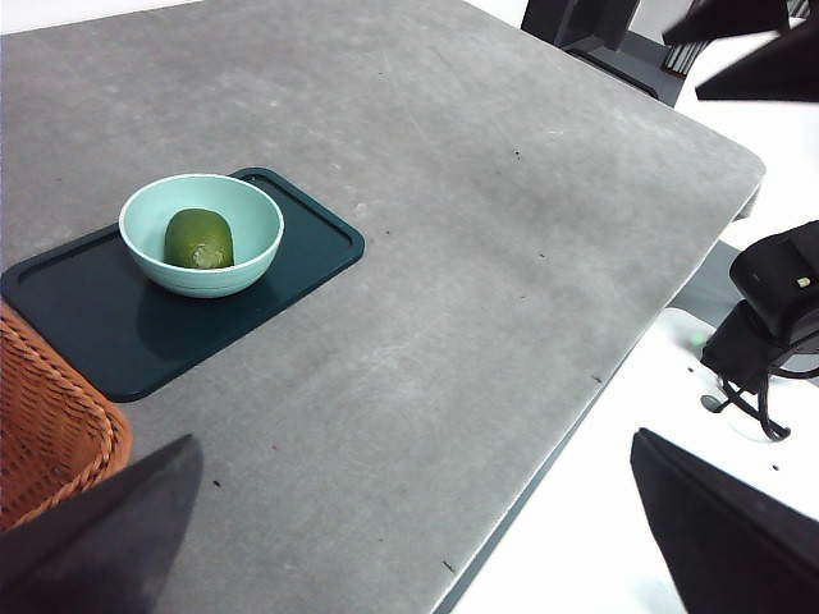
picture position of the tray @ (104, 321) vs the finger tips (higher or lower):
Higher
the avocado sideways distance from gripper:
Left: 17.8 cm
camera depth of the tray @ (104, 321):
44.3 cm
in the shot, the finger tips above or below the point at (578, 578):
Above
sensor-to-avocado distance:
46.7 cm
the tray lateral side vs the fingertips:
Left
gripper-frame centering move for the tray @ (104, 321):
Left: 24.0 cm, down: 9.4 cm
